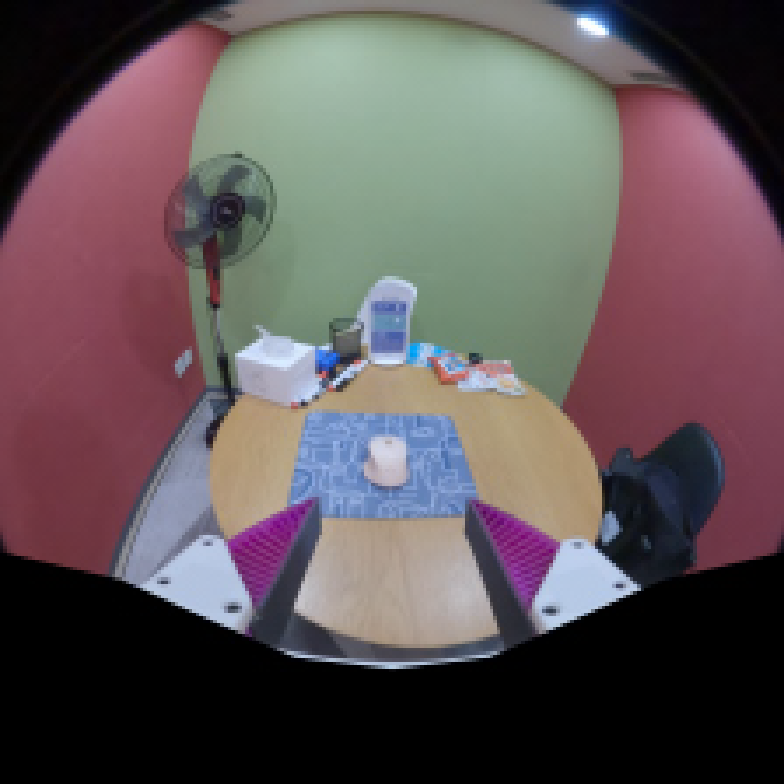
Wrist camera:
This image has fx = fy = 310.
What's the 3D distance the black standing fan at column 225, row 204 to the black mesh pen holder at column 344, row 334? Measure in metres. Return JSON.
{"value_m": 0.652}
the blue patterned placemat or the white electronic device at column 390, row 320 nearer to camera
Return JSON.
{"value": "blue patterned placemat"}
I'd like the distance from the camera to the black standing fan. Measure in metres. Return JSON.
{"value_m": 0.764}
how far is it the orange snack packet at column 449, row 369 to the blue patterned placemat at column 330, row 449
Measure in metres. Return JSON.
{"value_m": 0.389}
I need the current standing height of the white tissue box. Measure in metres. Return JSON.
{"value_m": 0.093}
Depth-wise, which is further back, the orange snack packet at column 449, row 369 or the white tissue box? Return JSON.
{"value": "orange snack packet"}
